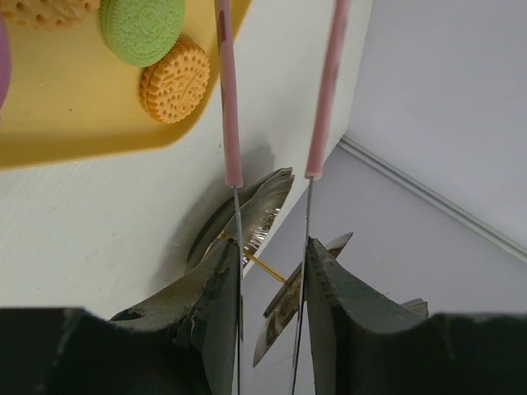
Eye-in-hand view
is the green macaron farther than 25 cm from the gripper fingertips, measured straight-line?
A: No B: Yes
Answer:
A
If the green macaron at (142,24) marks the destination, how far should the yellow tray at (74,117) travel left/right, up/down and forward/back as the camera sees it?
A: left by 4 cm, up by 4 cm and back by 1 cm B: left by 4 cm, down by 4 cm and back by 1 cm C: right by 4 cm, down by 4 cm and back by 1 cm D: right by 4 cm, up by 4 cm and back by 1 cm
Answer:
D
